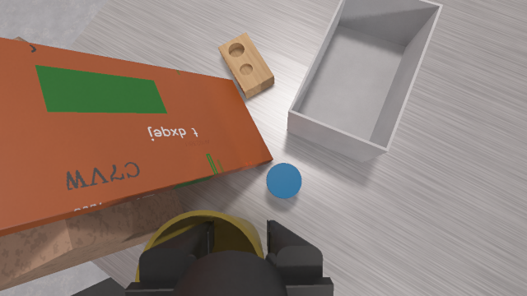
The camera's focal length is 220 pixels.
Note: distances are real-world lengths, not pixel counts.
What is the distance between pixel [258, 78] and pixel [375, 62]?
13.0 centimeters.
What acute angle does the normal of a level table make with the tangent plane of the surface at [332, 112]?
90 deg.
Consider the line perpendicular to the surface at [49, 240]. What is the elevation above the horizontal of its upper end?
90 deg.
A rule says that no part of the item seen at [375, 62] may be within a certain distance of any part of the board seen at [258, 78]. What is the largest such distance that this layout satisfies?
3.5 centimeters.
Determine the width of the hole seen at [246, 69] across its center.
1.4 centimeters.
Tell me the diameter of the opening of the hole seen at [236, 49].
1.8 centimeters.
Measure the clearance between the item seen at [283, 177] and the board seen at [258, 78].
8.6 centimeters.
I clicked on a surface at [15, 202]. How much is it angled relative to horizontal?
52 deg.
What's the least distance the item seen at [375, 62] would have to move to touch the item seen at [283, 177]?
3.5 centimeters.
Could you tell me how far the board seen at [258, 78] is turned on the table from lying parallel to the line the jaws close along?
62 deg.
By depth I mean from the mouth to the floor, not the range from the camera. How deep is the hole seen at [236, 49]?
1.0 centimeters.
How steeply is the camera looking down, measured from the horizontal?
77 deg.
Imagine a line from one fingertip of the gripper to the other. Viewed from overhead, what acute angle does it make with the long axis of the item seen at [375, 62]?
64 deg.
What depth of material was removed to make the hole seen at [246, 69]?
0.5 centimeters.
